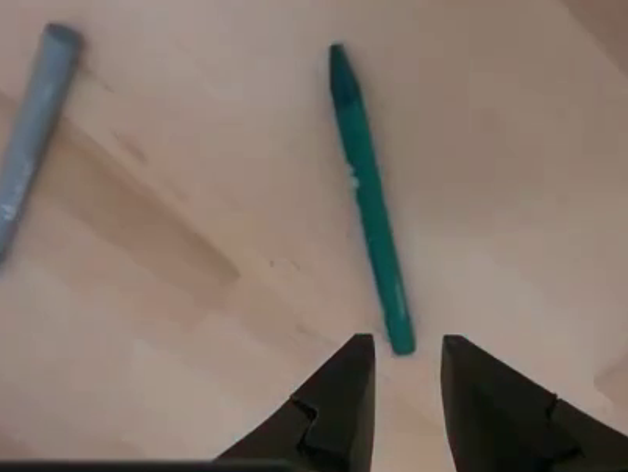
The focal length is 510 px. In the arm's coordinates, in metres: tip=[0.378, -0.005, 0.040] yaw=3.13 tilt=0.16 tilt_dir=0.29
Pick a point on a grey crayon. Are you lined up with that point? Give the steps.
Grey crayon: pixel (17, 146)
Where the gripper would land: (423, 273)
Offset right in the picture ≈ -0.116 m
Offset up in the picture ≈ 0.036 m
Picture right, in the arm's axes = (cos(yaw), sin(yaw)) = (cos(3.13), sin(3.13)) = (-1.000, 0.012)
Picture up, in the arm's axes = (-sin(yaw), cos(yaw)) = (-0.012, -1.000)
Move = offset right × picture right + offset up × picture up = -0.116 × (-1.000, 0.012) + 0.036 × (-0.012, -1.000) = (0.116, -0.037) m
Goal = tip + move = (0.378, -0.005) + (0.116, -0.037) = (0.494, -0.042) m
Length of the move = √(0.116² + (-0.037)²) = 0.122 m
Lined up (within 0.02 m)? 0.122 ≥ 0.02, so no
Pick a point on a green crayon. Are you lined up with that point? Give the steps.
Green crayon: pixel (369, 194)
Where the gripper would land: (423, 273)
Offset right in the picture ≈ -0.015 m
Offset up in the picture ≈ 0.025 m
Picture right, in the arm's axes = (cos(yaw), sin(yaw)) = (cos(3.13), sin(3.13)) = (-1.000, 0.012)
Picture up, in the arm's axes = (-sin(yaw), cos(yaw)) = (-0.012, -1.000)
Move = offset right × picture right + offset up × picture up = -0.015 × (-1.000, 0.012) + 0.025 × (-0.012, -1.000) = (0.015, -0.025) m
Goal = tip + move = (0.378, -0.005) + (0.015, -0.025) = (0.393, -0.030) m
Length of the move = √(0.015² + (-0.025)²) = 0.029 m
Lined up (within 0.02 m)? 0.029 ≥ 0.02, so no
